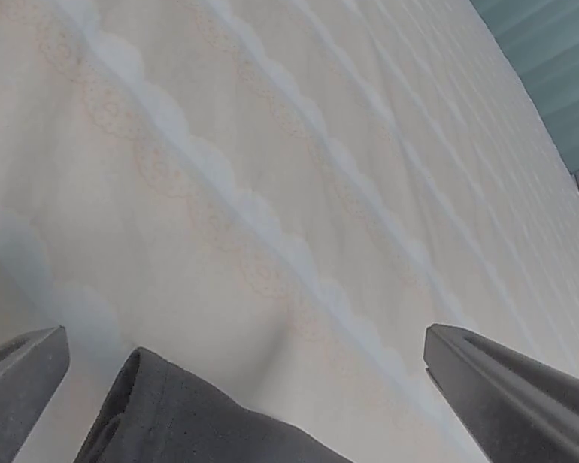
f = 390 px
Which of these is closer to the viewer: the spot at pixel x=374, y=311 or the spot at pixel x=263, y=287?
a) the spot at pixel x=374, y=311
b) the spot at pixel x=263, y=287
Answer:
b
what depth is the spot at pixel x=102, y=325 at
a) 3.3 centimeters
b) 1.8 centimeters
c) 11.0 centimeters
d) 6.0 centimeters
Answer:
c
I'd like to know the distance between the spot at pixel x=374, y=311 and the spot at pixel x=263, y=287.
a) 7.4 centimeters
b) 16.2 centimeters
Answer:
a
